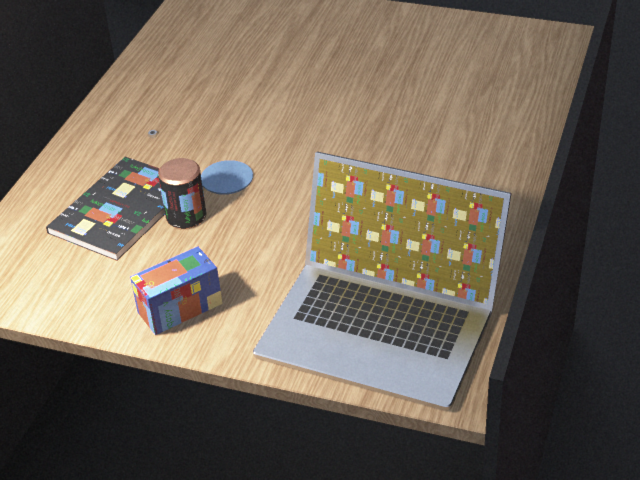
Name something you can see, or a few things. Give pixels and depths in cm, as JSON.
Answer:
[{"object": "coaster", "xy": [226, 177], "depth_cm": 225.5}, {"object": "can", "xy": [182, 193], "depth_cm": 209.6}]

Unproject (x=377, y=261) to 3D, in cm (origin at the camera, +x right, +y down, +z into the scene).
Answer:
(9.6, 3.6, 199.5)

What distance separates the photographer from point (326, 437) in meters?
2.950

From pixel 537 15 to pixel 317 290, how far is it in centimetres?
266.7

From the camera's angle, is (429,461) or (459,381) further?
(429,461)

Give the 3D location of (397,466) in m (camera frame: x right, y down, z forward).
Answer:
(0.186, 0.543, 2.873)

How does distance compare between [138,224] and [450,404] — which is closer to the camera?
[450,404]

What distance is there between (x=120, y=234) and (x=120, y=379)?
1082 millimetres

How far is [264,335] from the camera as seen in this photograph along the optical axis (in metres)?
1.928

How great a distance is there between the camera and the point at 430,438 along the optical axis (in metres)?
2.932

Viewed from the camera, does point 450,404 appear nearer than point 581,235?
Yes

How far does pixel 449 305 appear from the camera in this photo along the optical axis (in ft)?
6.428

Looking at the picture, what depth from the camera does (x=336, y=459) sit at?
289.7 centimetres

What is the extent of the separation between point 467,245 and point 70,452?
1.432m

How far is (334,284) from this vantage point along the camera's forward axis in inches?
79.07

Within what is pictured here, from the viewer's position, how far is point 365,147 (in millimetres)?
2311

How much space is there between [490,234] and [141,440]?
1.381 m

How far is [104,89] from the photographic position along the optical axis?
2.505 metres
